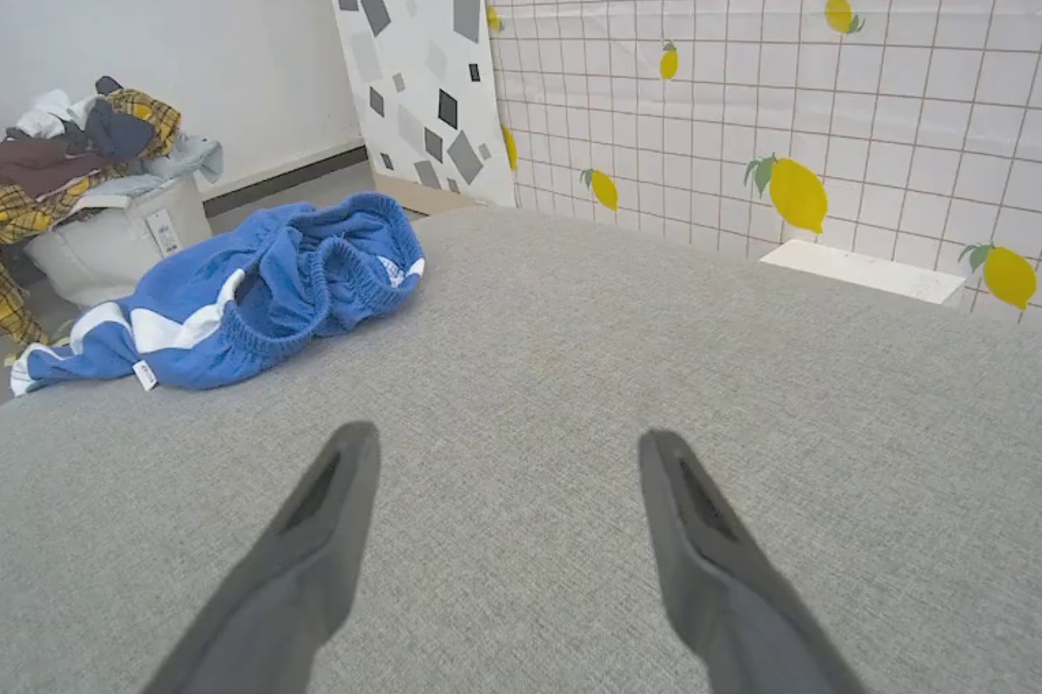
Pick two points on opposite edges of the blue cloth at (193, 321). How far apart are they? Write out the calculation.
True size: about 23.3 cm
Edges: (70, 379), (408, 223)
Size in the image = sqrt((408 - 70)^2 + (379 - 223)^2) = 372 px
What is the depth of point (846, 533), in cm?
21.4
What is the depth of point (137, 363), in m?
0.396
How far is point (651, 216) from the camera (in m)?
1.054
